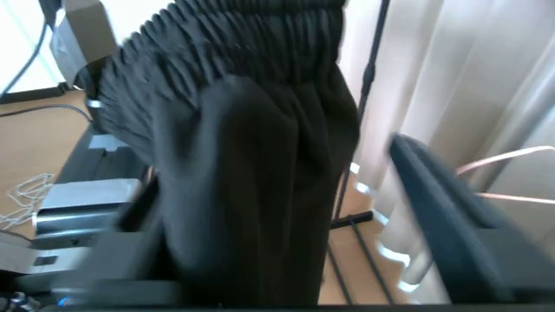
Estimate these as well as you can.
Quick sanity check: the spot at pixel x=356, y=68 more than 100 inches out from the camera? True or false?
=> False
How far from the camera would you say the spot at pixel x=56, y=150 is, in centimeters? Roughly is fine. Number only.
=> 184
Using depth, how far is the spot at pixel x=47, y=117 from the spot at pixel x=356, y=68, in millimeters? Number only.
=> 2298
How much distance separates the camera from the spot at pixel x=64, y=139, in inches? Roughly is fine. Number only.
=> 76
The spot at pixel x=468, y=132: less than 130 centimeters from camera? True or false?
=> True
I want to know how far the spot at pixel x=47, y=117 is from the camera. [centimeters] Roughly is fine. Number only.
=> 212
